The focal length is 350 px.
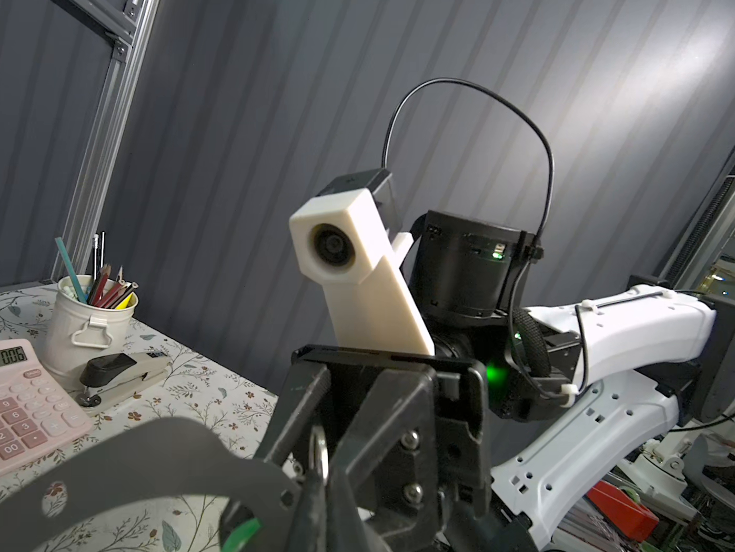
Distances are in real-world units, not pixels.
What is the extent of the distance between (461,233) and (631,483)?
3.830 feet

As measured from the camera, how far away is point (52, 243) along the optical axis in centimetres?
61.2

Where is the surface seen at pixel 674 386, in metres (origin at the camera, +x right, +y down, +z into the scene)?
(0.300, 0.103, 0.391)

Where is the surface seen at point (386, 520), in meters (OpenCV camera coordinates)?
(0.007, 0.094, 0.145)

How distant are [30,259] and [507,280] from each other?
781 millimetres

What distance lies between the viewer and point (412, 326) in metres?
0.172

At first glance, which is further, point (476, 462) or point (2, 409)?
point (2, 409)

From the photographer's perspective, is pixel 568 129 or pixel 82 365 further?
pixel 568 129

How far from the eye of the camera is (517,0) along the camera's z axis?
2.008 feet

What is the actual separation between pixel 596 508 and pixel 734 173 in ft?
2.225

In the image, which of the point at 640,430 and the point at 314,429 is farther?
the point at 640,430

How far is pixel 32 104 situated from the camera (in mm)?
485

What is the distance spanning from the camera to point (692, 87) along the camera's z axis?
2.073ft

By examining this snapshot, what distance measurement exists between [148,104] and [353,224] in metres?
0.700

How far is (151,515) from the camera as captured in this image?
0.327m

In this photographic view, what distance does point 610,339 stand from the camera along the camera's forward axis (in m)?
0.332

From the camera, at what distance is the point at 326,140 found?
636 mm
